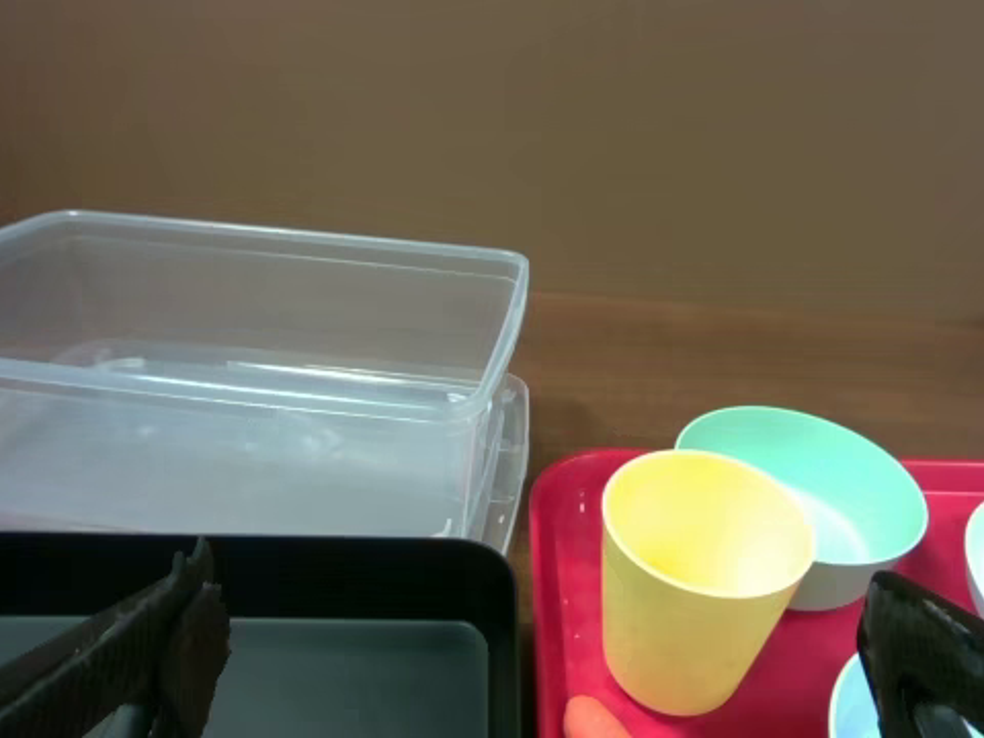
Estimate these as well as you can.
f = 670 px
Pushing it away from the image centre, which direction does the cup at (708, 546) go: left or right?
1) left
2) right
2
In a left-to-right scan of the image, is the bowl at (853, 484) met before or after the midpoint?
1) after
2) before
1
